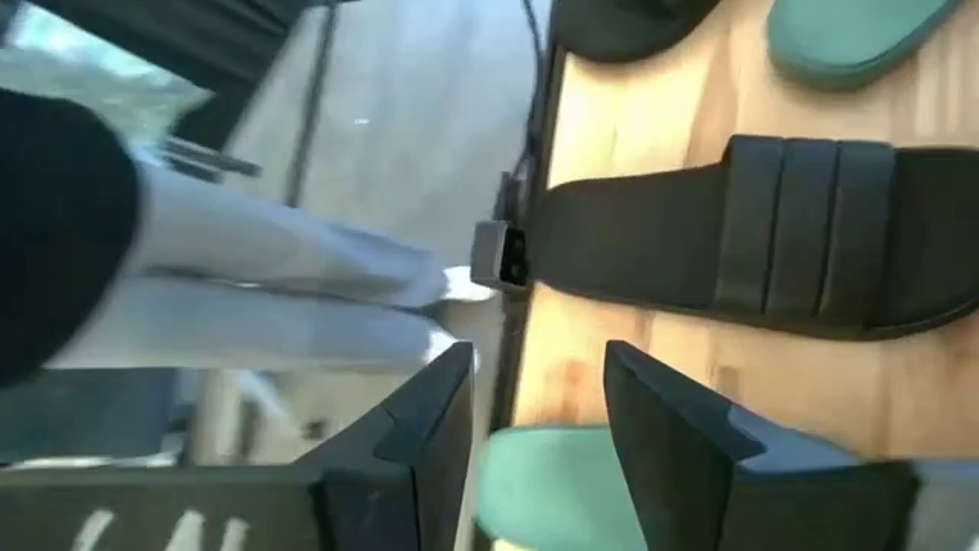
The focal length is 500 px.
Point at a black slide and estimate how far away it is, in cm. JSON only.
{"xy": [614, 31], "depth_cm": 37.0}
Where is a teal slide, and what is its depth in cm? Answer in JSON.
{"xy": [842, 40], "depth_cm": 28.8}
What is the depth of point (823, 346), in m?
0.289
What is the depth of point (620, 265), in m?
0.346
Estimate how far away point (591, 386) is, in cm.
35.6
